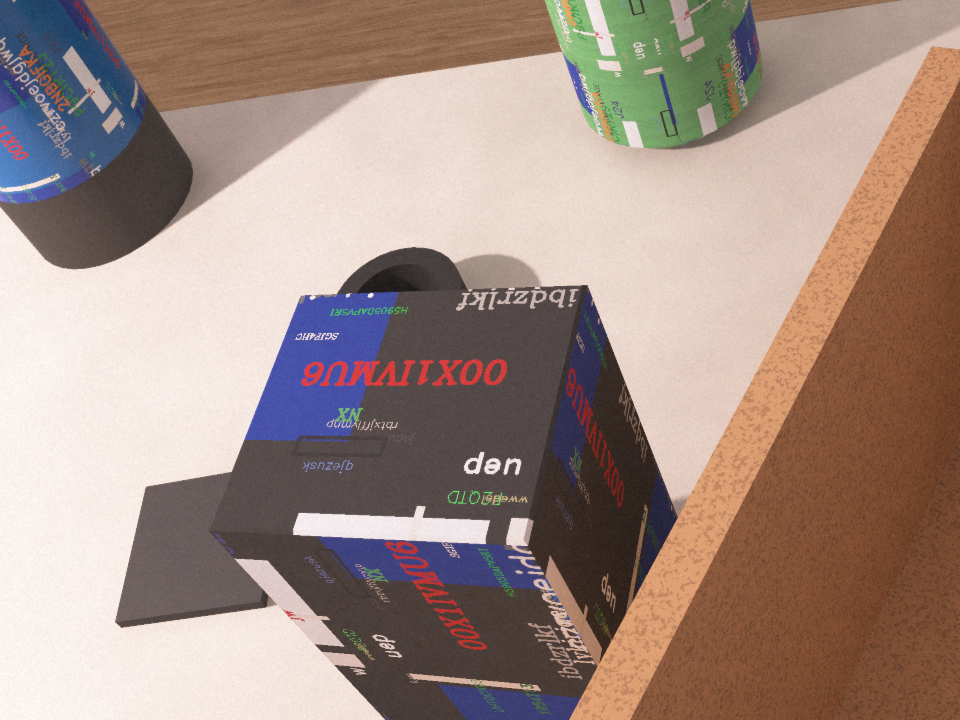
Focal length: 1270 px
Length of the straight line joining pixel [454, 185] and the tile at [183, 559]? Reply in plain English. That's roughly 17.5 centimetres.
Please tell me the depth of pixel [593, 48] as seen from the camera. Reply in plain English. It's 42.7 centimetres away.
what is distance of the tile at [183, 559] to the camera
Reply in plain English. About 40.9 centimetres from the camera.
